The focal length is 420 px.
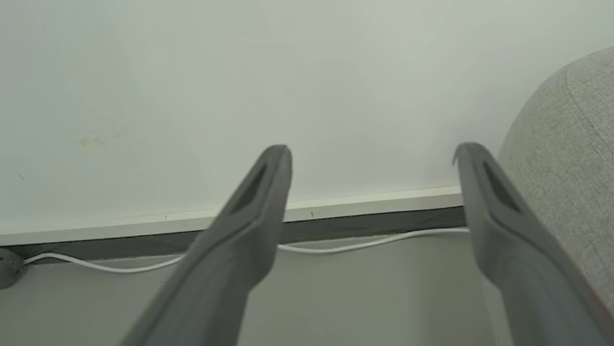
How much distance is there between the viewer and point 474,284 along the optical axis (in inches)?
18.32

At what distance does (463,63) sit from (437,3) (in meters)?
0.069

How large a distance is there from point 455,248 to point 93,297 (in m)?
0.456

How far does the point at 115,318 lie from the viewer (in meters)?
0.553

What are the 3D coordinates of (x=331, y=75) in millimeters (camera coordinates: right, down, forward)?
(26, -101, 432)

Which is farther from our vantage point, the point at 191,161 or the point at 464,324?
the point at 191,161

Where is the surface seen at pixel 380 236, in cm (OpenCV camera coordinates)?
(9.5, 8.0, 54.5)

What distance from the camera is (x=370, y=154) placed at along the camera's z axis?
491 mm

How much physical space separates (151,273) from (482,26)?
502 millimetres

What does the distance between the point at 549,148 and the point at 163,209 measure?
1.588 ft

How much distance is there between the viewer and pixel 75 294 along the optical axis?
597mm

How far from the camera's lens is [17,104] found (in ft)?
1.623

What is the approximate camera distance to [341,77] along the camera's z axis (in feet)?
1.418

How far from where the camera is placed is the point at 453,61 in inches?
15.98

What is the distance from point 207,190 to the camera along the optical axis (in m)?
0.552

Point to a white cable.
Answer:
(132, 270)

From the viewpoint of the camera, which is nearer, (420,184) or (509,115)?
(509,115)

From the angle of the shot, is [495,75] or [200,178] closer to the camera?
[495,75]
